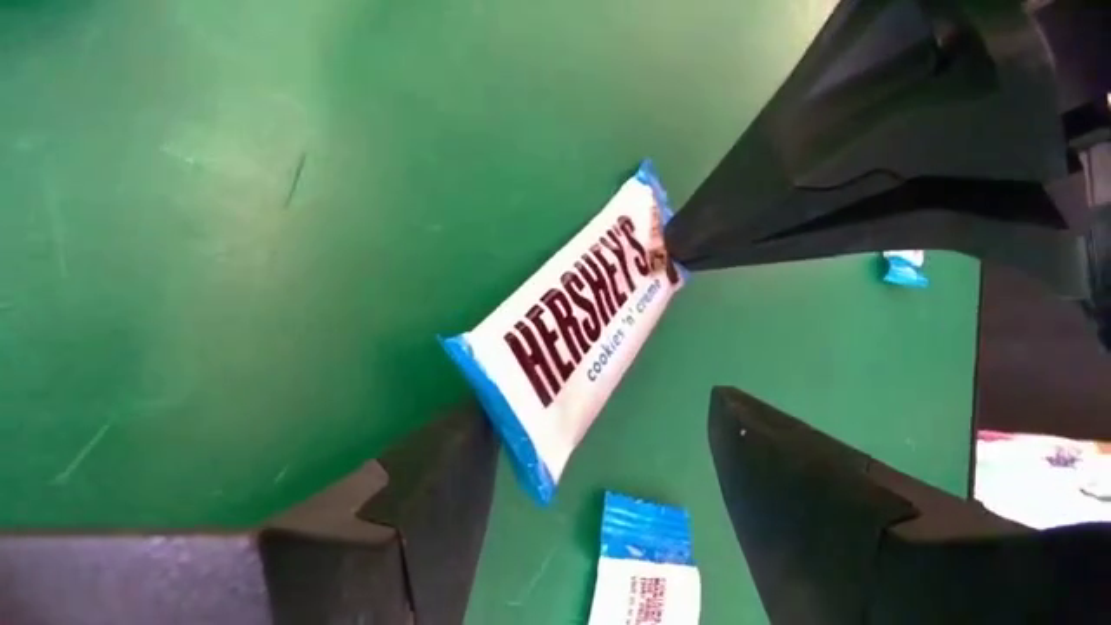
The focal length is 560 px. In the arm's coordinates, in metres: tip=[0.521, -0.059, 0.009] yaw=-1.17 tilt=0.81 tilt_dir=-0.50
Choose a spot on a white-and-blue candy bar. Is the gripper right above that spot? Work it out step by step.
White-and-blue candy bar: at (575, 330)
Where the gripper would land: (603, 414)
Gap right in the picture ≈ -0.006 m
Gap up in the picture ≈ 0.016 m
Picture right, in the arm's axes = (cos(yaw), sin(yaw)) = (cos(-1.17), sin(-1.17)) = (0.390, -0.921)
Picture up, in the arm's axes = (-sin(yaw), cos(yaw)) = (0.921, 0.390)
Move = gap right × picture right + gap up × picture up = -0.006 × (0.390, -0.921) + 0.016 × (0.921, 0.390) = (0.012, 0.012) m
Goal = tip + move = (0.521, -0.059) + (0.012, 0.012) = (0.533, -0.047) m
Distance to move = √(0.012² + 0.012²) = 0.017 m
Lined up (within 0.02 m)? 0.017 < 0.02, so yes
